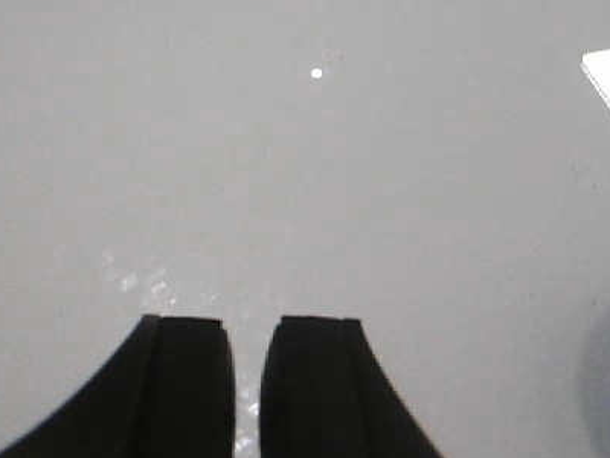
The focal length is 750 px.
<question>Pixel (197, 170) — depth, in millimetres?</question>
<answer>558</answer>
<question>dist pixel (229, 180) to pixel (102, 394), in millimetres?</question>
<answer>461</answer>
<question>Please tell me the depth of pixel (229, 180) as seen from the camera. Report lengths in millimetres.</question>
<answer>548</answer>
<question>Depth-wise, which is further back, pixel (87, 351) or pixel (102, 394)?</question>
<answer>pixel (87, 351)</answer>
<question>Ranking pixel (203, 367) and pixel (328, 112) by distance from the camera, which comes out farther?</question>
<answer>pixel (328, 112)</answer>
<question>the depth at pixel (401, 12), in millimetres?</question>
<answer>682</answer>
